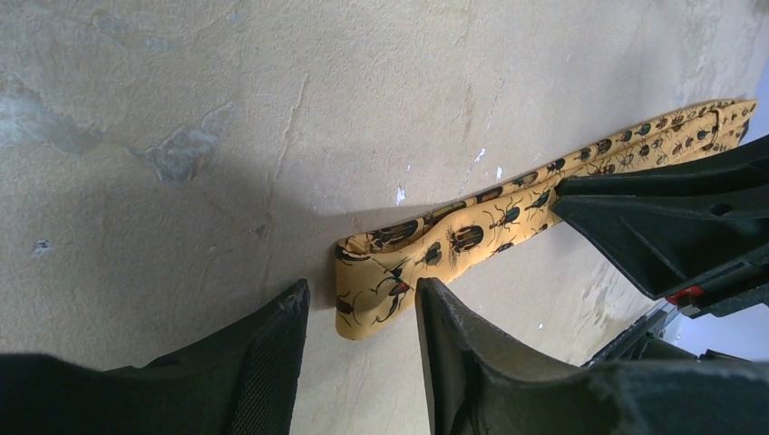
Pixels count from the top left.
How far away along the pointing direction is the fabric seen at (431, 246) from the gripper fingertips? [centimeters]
3.0

